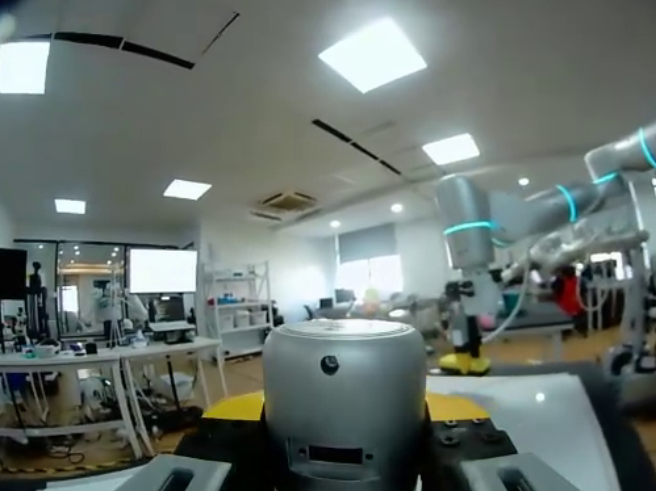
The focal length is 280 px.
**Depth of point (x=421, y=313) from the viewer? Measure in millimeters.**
3577 millimeters

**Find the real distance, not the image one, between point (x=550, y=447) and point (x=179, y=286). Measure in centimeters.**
243.3 centimeters

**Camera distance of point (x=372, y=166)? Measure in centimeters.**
354.5 centimeters

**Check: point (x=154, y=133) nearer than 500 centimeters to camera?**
yes

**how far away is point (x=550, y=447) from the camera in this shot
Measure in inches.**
8.3 inches

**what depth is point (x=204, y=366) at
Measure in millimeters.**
3857 millimeters

